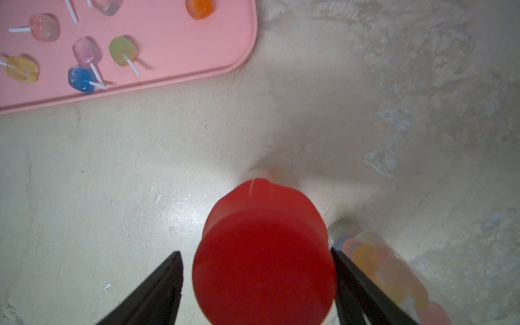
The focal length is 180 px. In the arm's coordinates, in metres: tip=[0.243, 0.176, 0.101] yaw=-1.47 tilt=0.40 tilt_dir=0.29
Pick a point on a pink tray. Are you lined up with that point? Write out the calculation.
Pink tray: at (188, 49)
Where the gripper would land: (258, 265)
Offset right in the image: about -0.072 m
Offset up in the image: about 0.141 m
Image right, in the arm's axes = (cos(yaw), sin(yaw)) = (cos(-1.47), sin(-1.47)) = (0.101, -0.995)
Image up, in the arm's axes = (-sin(yaw), cos(yaw)) = (0.995, 0.101)
Move = offset right * image right + offset up * image up = -0.072 * (0.101, -0.995) + 0.141 * (0.995, 0.101) = (0.133, 0.086) m
Goal = tip + move = (0.243, 0.176) + (0.133, 0.086) = (0.376, 0.262) m
Distance to move = sqrt(0.133^2 + 0.086^2) = 0.158 m
Lined up (within 0.02 m)? 0.158 >= 0.02, so no
